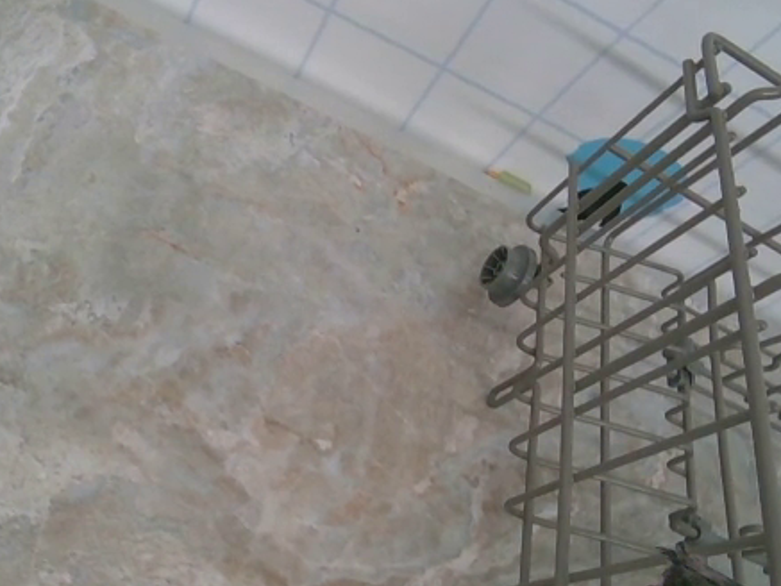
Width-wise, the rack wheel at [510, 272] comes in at 32 millimeters.
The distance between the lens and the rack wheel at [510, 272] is 379 millimeters.
